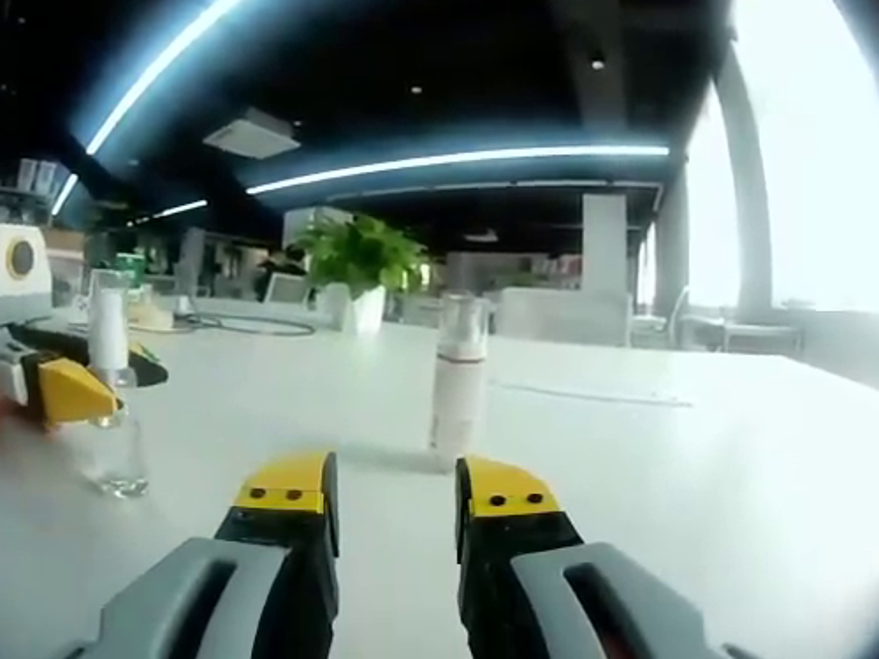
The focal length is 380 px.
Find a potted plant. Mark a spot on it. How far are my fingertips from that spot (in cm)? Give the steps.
Where the fingertips would meet: at (442, 433), depth ~ 12.8 cm
Potted plant: at (364, 259), depth ~ 92.4 cm
Ahead = object depth - fingertip depth = 92.4 - 12.8 = 79.6 cm
Right of the fingertips ~ -12.6 cm
Down from the fingertips ~ -10.9 cm
Straight-line distance = sqrt(ahead**2 + right**2 + down**2) = sqrt(79.6**2 + (-12.6)**2 + (-10.9)**2) = 81.3 cm
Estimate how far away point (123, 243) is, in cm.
457.2
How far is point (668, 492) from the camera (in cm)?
17.4
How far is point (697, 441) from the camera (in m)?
0.247
